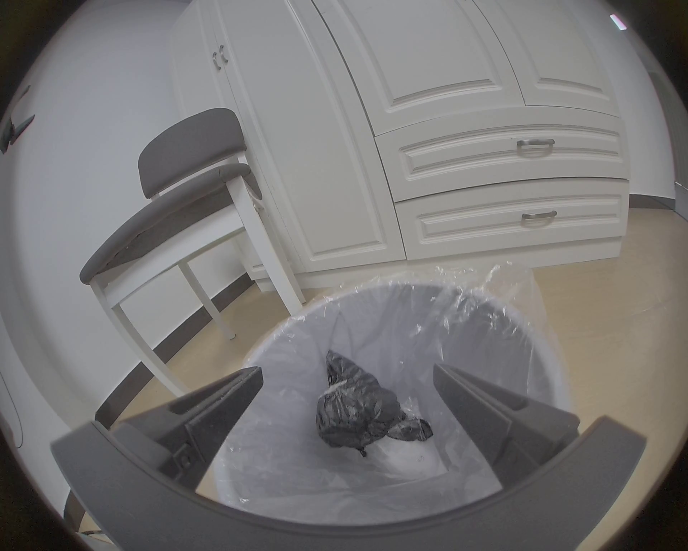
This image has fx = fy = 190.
- How far does the spot at pixel [355, 316] lie from the point of view of this shot?
- 202 millimetres
- Looking at this photo, what's the depth of the spot at pixel [479, 221]?
- 421 millimetres
- Find the depth of the spot at pixel [385, 173].
- 456 millimetres
- The spot at pixel [370, 354] and the spot at pixel [328, 366]: distance?
- 52 millimetres
- Give me the range from the camera to the spot at pixel [328, 366].
- 201 millimetres
- In the actual world, the spot at pixel [374, 260] is how far from the spot at pixel [479, 221]?
- 336 millimetres
- Could you work out the distance between the spot at pixel [373, 262] and the spot at pixel [385, 173]?
- 283 millimetres
